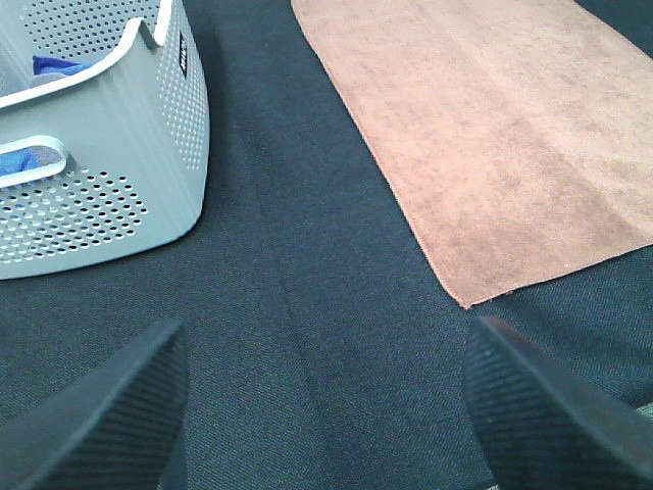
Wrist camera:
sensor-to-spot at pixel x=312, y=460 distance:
32.4 cm.
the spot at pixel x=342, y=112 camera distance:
54.8 cm.
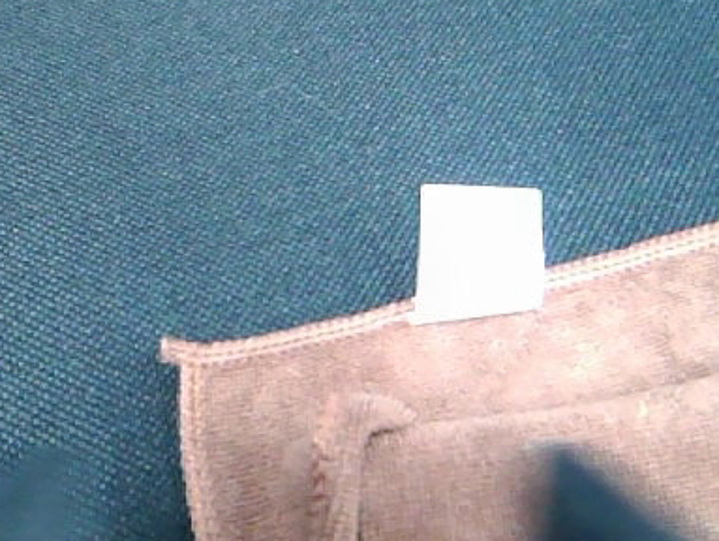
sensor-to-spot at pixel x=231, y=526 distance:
17.1 cm.
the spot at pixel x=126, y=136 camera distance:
22.3 cm.
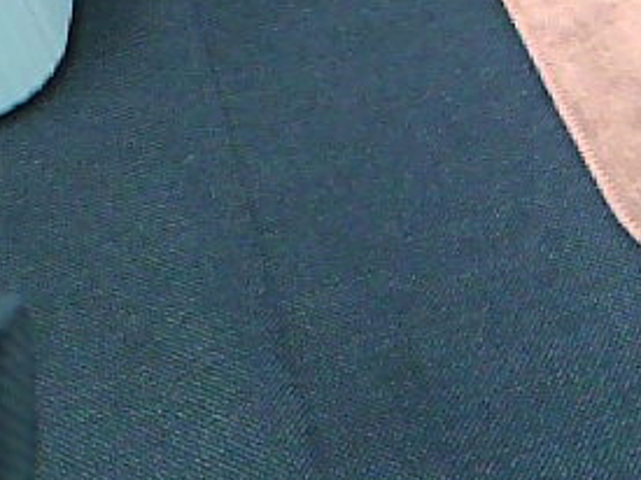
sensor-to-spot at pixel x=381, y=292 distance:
39.3 cm.
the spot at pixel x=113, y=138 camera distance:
44.6 cm.
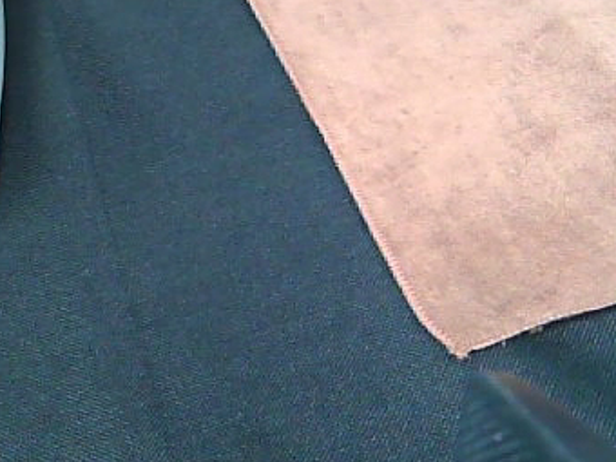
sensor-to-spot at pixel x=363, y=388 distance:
38.3 cm.
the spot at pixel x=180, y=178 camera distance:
45.9 cm.
